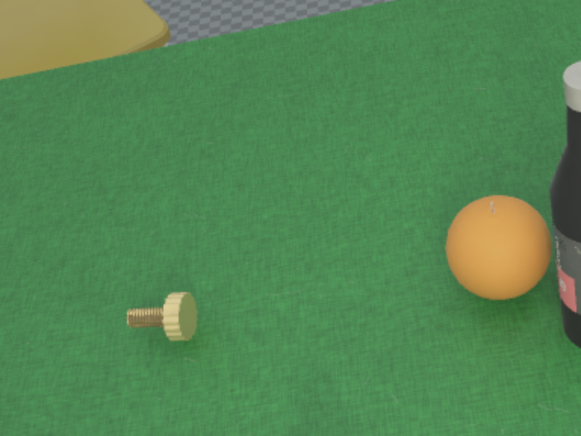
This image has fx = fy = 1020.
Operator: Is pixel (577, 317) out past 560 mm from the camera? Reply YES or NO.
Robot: YES
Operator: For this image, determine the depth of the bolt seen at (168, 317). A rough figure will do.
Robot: Around 822 mm
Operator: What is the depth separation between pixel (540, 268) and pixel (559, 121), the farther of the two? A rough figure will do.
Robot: Around 170 mm
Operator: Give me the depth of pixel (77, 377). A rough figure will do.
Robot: Around 845 mm
